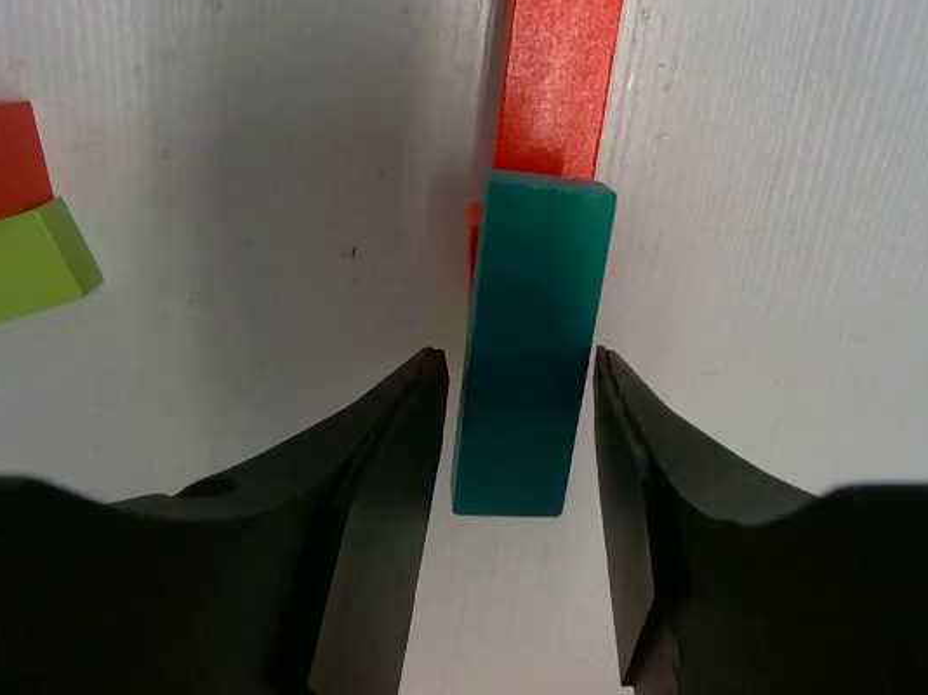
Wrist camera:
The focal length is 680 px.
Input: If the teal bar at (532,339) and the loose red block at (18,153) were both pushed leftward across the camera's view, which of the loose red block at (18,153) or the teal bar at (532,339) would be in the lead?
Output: The loose red block
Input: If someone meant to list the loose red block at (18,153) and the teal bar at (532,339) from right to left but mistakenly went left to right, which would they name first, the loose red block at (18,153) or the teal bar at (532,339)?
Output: The loose red block
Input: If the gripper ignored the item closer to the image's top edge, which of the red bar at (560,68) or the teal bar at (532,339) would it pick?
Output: The teal bar
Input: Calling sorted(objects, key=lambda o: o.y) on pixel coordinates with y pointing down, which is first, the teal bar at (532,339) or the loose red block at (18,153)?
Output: The loose red block
